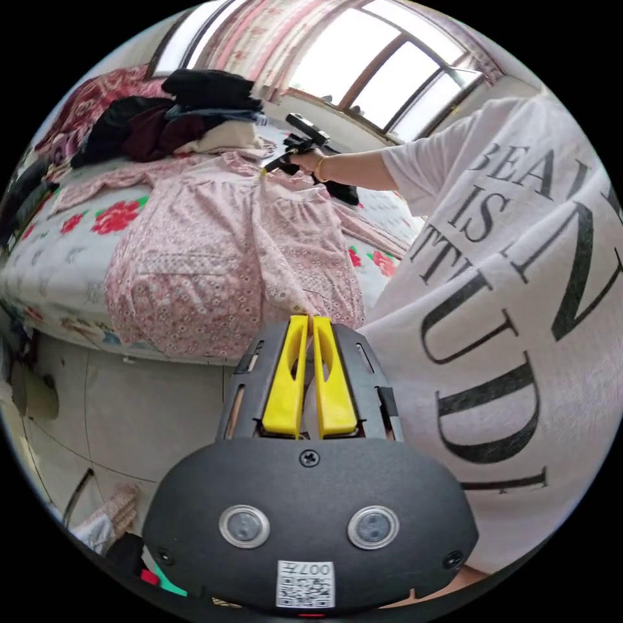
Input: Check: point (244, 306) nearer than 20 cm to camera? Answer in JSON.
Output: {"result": false}
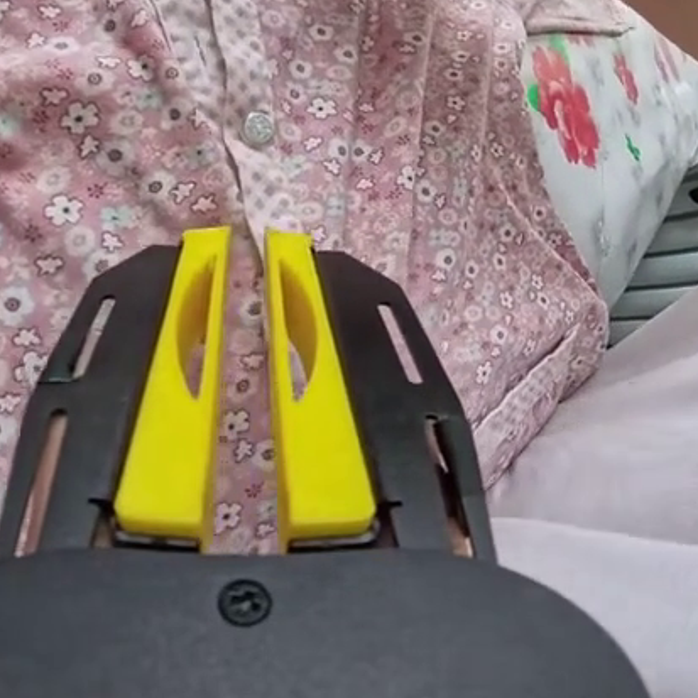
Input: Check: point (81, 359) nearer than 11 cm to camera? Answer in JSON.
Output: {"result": true}
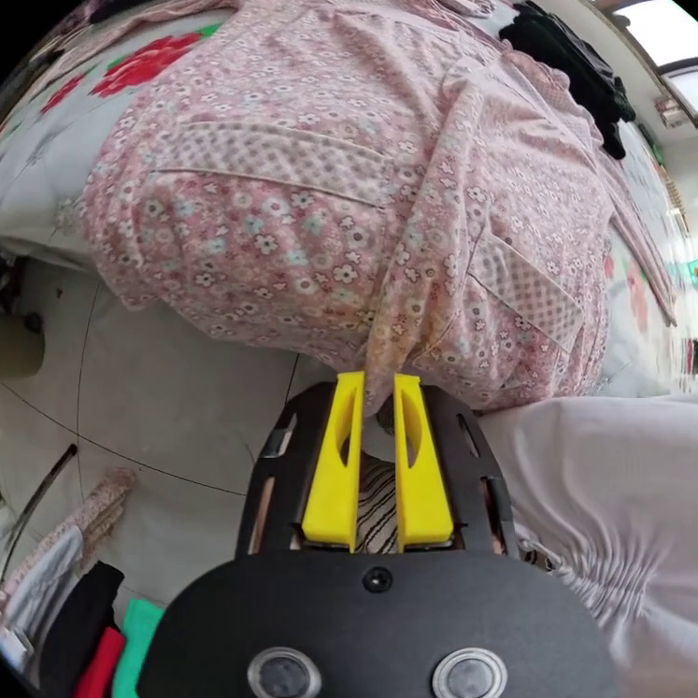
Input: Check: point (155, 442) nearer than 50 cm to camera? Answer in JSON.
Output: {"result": false}
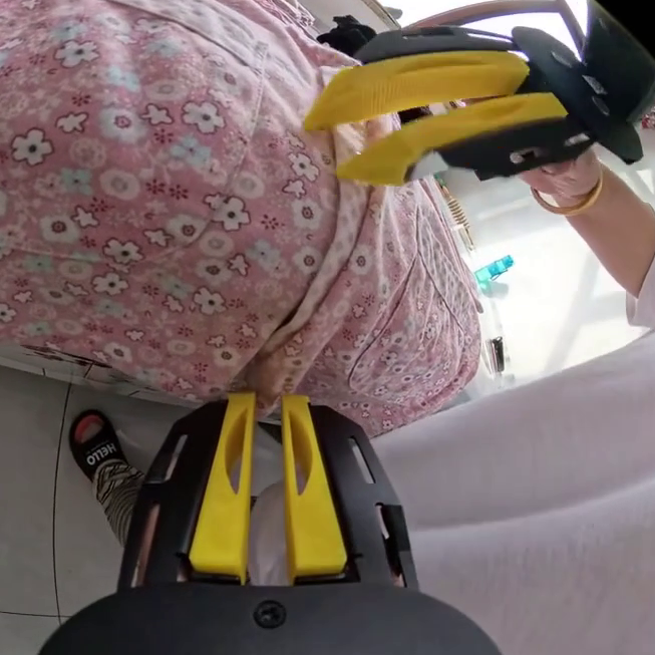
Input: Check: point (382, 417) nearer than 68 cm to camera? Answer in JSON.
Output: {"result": true}
